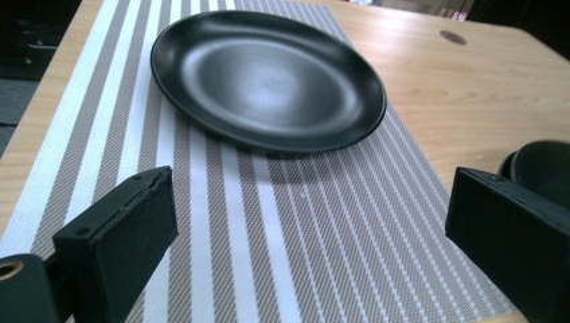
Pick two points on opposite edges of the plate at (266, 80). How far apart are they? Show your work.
True size ≈ 20.2 cm
Edge pixels: (150, 55), (385, 109)
Apparent size = √((385 − 150)² + (109 − 55)²) = 241 px
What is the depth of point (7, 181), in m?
0.172
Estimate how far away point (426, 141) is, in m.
0.290
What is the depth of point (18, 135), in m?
0.193
